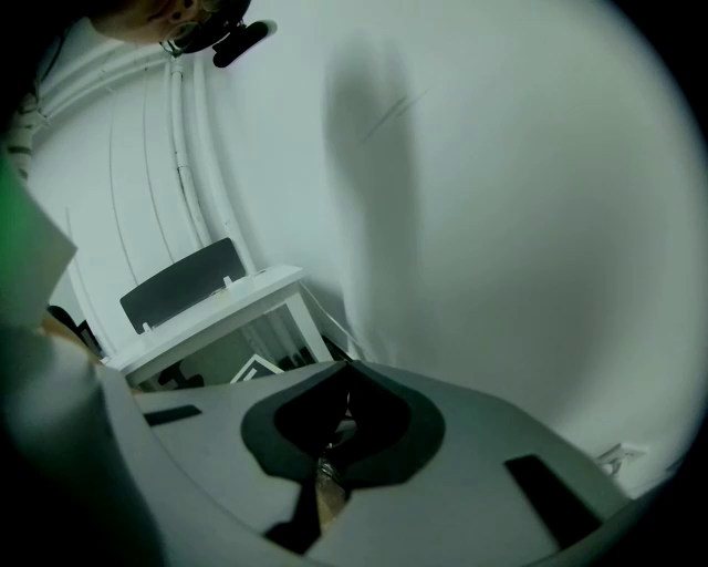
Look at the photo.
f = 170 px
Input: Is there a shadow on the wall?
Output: Yes, there is.
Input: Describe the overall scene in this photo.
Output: A wide-angle, tilted view shows a room with pale walls, pipes running up the wall and a white table with a dark panel on it. In the foreground is a large pale surface with dark markings and a dark pointed shape in the middle. Part of a person's face is visible at the top left.
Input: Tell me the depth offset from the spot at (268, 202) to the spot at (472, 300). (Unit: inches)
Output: -23.3 inches
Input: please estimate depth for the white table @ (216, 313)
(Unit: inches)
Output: 14.0 inches
